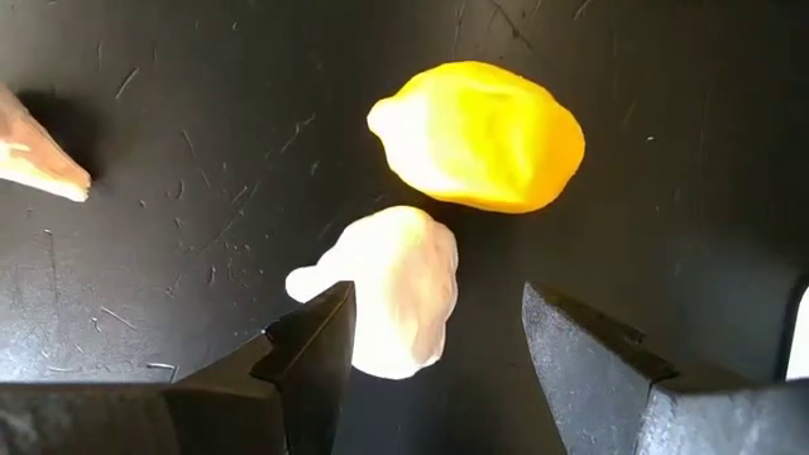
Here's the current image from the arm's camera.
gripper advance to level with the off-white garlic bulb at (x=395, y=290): 0.9 centimeters
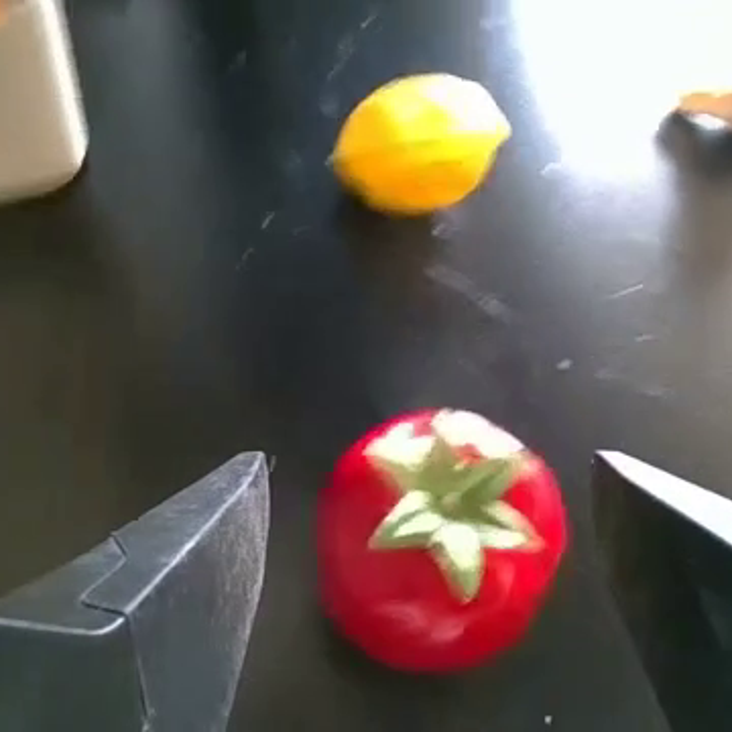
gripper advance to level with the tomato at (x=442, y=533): 3.5 centimeters
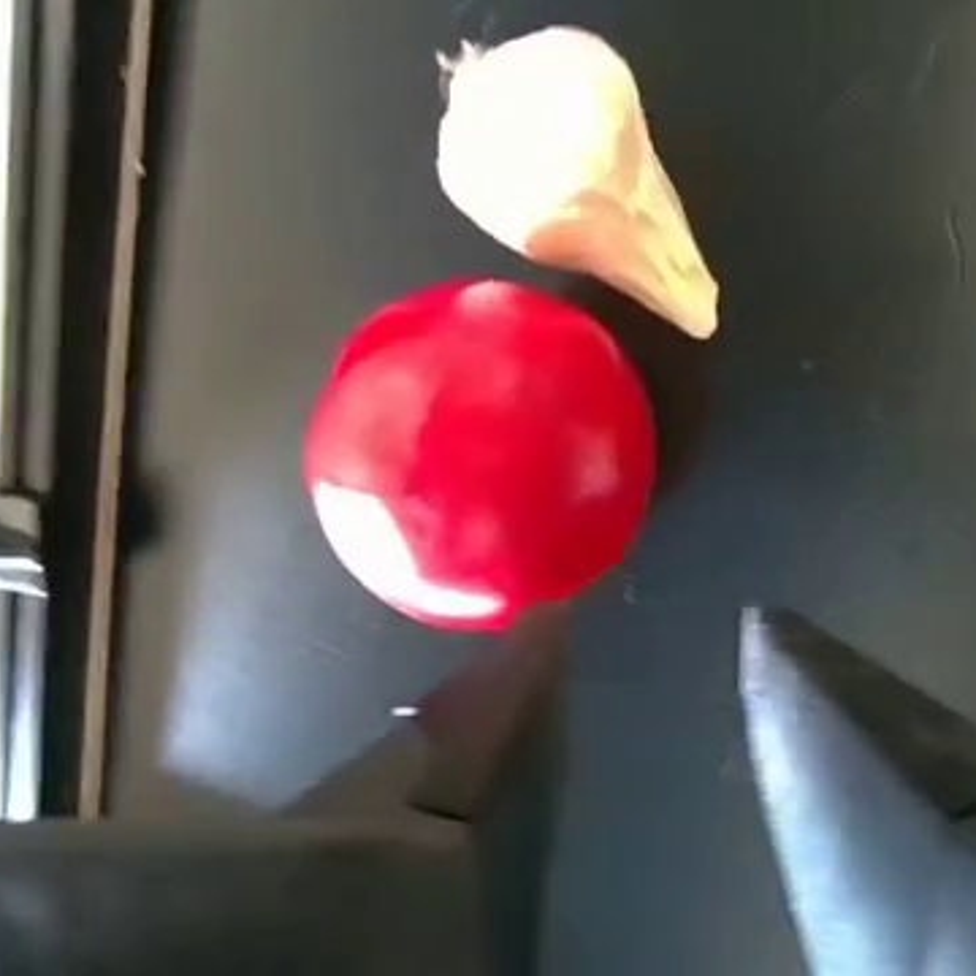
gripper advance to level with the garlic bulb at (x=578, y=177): 6.5 centimeters
